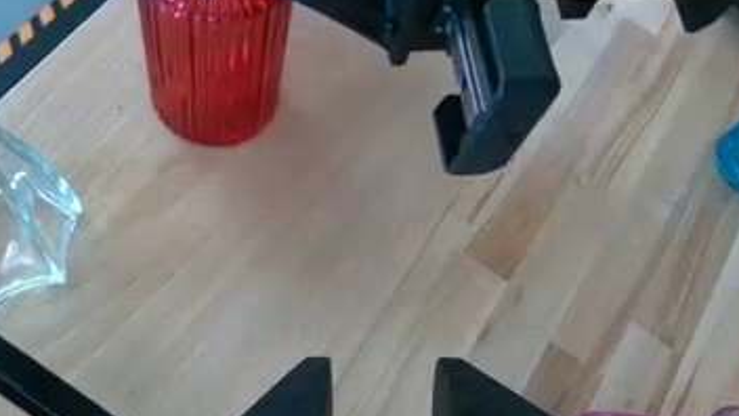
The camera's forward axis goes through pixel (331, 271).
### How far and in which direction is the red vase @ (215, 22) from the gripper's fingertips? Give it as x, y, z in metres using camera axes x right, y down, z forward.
-0.051, -0.109, 0.135

